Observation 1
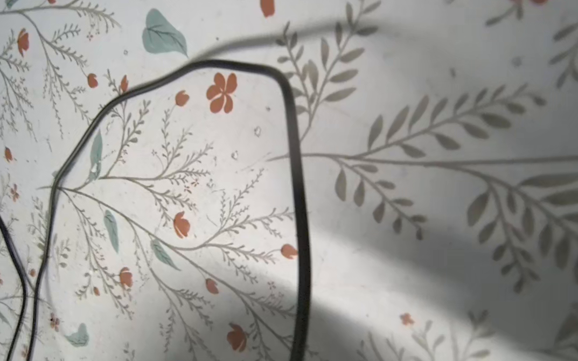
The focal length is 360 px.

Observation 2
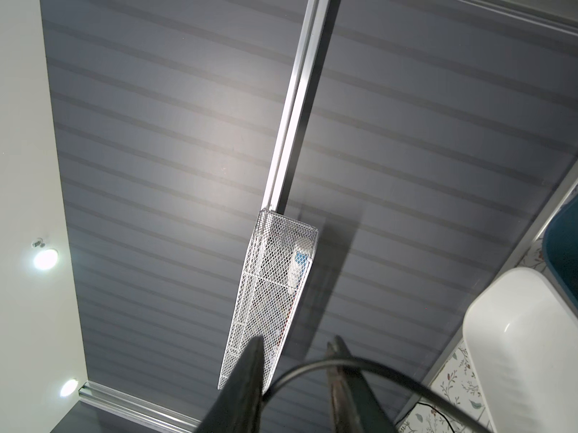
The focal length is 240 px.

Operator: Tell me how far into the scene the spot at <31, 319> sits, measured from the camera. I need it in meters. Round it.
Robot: 0.61 meters.
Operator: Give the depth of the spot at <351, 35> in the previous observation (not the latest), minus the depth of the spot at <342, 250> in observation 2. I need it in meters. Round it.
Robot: -0.38 meters.
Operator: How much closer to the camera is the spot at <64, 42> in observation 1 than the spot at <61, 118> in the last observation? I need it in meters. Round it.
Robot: 0.30 meters.
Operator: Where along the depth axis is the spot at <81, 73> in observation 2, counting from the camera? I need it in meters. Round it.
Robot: 0.47 meters.
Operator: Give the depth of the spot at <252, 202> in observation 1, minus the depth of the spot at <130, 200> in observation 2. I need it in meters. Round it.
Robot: -0.40 meters.
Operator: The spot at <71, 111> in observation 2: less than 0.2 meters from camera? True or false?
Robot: False.
